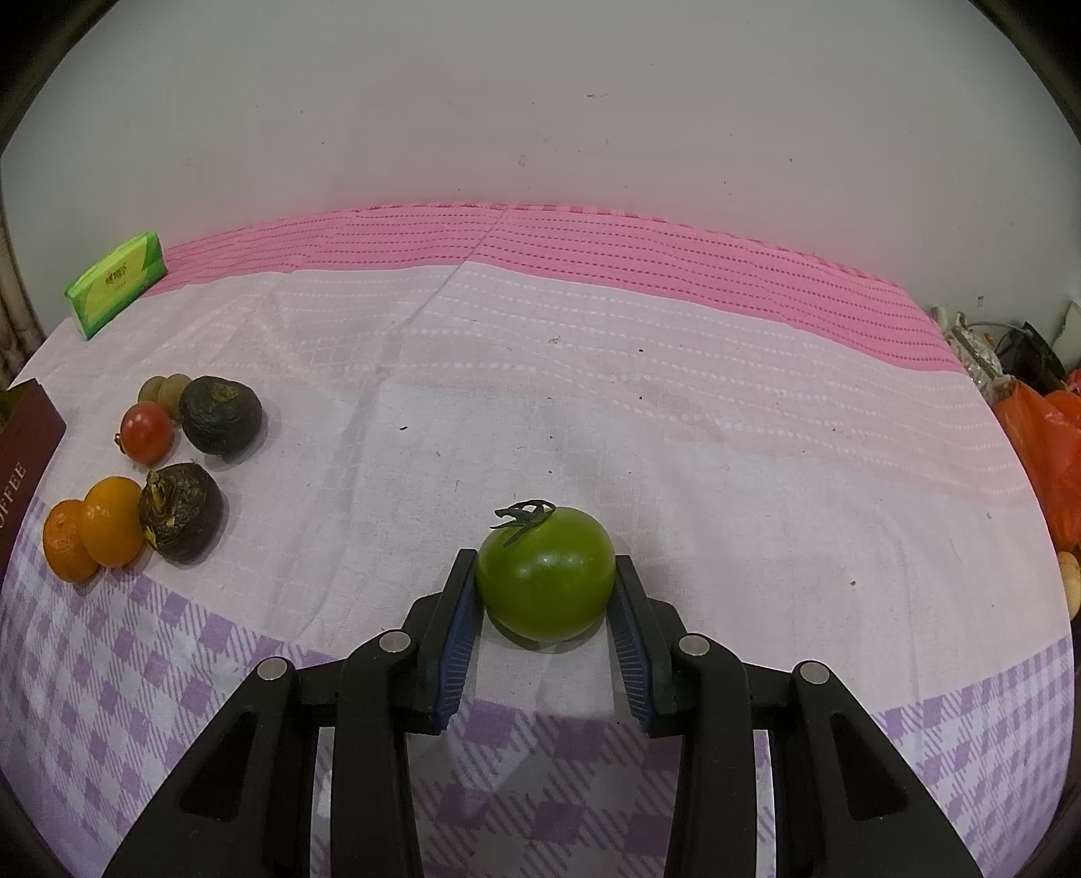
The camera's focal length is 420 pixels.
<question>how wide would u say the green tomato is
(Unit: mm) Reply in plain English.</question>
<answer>The green tomato is approximately 36mm in width.</answer>
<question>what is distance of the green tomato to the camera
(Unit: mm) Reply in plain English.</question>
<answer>The green tomato is at a depth of 96mm.</answer>
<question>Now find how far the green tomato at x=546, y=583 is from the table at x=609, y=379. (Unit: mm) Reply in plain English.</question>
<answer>distance from the table to the green tomato is roughly 117mm</answer>
